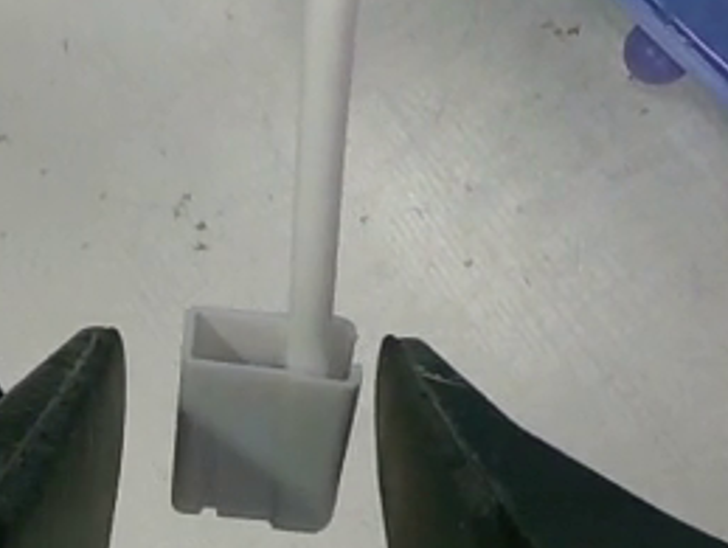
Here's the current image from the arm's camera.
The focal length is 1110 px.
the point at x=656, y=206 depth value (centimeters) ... 35
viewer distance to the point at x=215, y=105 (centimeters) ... 40
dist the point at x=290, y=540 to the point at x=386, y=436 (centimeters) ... 29
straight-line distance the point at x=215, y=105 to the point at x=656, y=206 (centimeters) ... 16
